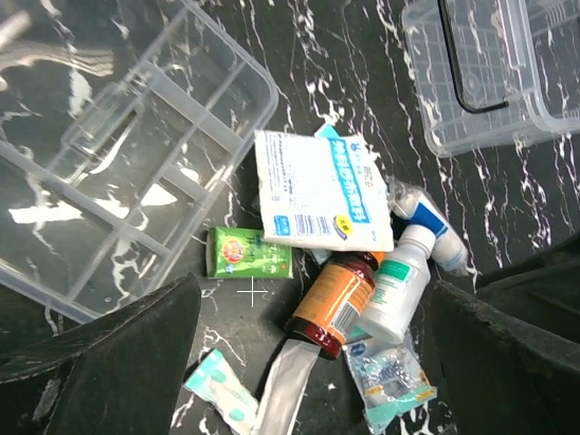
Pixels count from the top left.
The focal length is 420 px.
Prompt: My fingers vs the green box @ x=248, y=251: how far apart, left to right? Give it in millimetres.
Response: left by 46 mm

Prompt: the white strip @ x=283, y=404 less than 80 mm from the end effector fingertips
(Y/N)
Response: N

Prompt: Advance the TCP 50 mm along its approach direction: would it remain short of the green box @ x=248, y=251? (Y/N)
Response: Y

